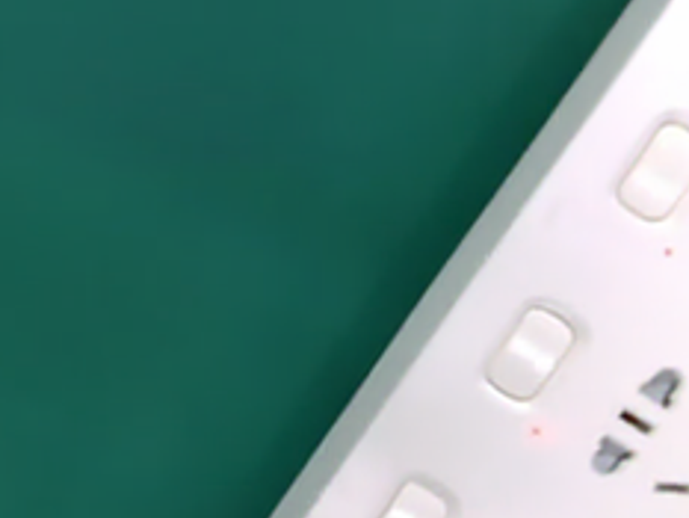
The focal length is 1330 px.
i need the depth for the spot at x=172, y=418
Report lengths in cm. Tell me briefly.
Approximately 28.5 cm.
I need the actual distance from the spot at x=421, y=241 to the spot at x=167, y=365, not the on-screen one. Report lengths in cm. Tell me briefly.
The distance is about 6.0 cm.
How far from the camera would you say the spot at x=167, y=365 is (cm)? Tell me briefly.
It's 28.3 cm away.
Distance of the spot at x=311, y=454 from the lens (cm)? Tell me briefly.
29.1 cm from the camera.
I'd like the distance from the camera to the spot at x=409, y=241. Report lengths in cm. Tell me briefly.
Maybe 28.8 cm.
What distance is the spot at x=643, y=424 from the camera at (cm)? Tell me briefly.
27.4 cm.
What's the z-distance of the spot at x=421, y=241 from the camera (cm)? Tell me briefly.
It's 28.8 cm away.
